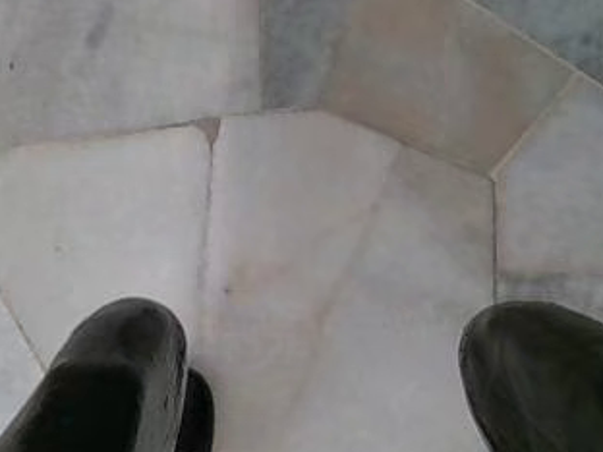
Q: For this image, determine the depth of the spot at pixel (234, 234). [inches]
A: 25.4in
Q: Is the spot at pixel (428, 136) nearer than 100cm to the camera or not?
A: yes
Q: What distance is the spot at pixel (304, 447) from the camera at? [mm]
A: 639mm
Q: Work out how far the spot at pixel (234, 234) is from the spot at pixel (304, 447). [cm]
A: 18.4cm
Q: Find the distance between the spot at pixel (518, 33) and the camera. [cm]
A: 67.9cm
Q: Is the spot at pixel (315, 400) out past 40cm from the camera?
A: yes
